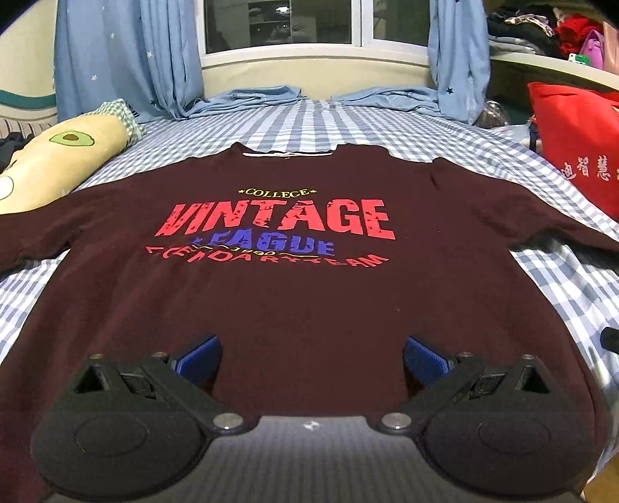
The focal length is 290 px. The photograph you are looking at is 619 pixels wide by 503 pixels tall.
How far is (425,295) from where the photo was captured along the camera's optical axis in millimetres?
192

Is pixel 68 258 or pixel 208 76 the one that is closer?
pixel 68 258

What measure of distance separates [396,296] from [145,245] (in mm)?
238

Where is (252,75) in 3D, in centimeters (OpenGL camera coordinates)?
(-29.0, 91.8, -113.2)

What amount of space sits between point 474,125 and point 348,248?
1.10 meters

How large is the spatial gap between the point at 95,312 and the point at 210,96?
1.37m

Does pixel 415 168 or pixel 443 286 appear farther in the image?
pixel 415 168

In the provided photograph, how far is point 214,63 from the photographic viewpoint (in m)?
1.07

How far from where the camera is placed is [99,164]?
0.61 meters

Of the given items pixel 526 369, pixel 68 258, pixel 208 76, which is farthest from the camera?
pixel 208 76

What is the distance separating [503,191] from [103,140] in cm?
97.3

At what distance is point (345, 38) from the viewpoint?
3.637ft

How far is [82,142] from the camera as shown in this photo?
54.5cm

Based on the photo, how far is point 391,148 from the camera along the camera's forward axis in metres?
0.56

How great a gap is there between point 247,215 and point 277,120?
0.63 m

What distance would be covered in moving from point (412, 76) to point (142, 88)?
4.360ft

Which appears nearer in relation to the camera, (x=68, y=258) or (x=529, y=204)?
(x=68, y=258)

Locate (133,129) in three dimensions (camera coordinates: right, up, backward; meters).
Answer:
(-0.634, 0.486, -0.783)

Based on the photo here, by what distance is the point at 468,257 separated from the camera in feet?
0.77

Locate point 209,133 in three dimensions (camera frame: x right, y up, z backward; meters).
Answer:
(-0.304, 0.395, -0.745)

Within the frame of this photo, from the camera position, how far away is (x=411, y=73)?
1.11 m

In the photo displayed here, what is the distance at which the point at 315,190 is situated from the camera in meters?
0.37

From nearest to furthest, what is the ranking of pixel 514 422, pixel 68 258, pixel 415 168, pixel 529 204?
pixel 514 422 → pixel 68 258 → pixel 529 204 → pixel 415 168
